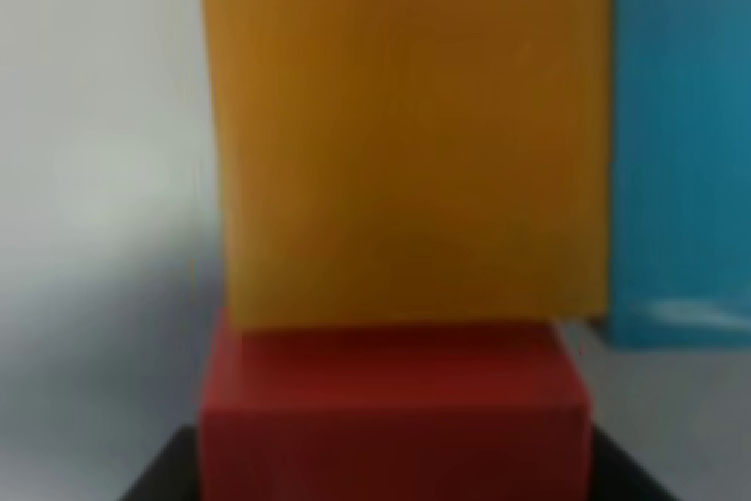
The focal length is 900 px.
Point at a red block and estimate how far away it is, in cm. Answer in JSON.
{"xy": [398, 452], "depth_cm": 9.9}
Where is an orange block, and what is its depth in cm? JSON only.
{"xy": [407, 116], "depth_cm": 9.5}
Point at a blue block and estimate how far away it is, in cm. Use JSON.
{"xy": [715, 145], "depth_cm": 9.7}
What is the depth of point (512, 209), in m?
0.096
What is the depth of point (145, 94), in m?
0.127
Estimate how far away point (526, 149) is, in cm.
9.6
